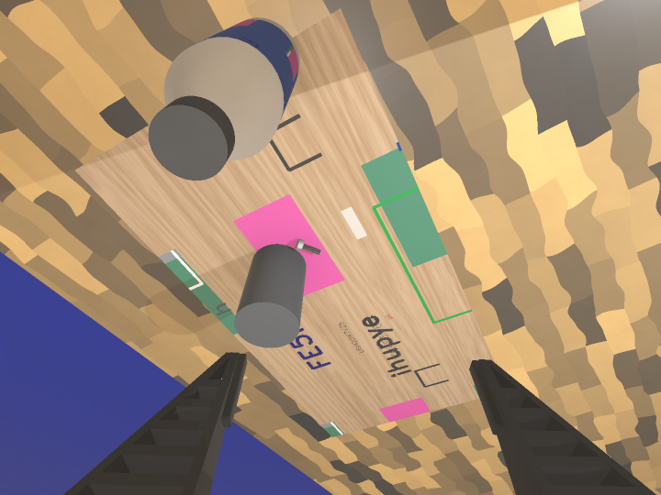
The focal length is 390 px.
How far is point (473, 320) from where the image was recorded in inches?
17.61

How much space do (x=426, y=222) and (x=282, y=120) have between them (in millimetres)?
163

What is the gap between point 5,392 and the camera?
6.947 feet

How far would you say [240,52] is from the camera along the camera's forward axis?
17.7cm

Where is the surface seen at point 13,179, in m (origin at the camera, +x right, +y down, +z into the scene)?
(-0.289, -0.062, 0.353)

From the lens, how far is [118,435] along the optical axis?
7.729 feet

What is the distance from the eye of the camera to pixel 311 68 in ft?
0.968

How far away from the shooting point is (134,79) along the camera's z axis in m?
0.302

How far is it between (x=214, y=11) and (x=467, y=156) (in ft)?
0.745

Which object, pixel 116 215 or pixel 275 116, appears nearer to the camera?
pixel 275 116

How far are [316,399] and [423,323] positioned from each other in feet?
0.657

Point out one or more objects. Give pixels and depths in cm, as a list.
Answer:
- bottle [229, 90]: 16.5 cm
- cylinder [272, 297]: 32.6 cm
- bolt [306, 247]: 38.2 cm

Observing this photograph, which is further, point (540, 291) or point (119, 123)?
point (540, 291)

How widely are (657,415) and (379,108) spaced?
0.602 metres

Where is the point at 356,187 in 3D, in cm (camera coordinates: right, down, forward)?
(2.4, -5.5, 35.2)

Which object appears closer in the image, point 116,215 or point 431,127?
point 431,127

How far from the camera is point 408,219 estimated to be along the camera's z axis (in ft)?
1.216

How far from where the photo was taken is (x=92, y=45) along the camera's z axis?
0.947 feet
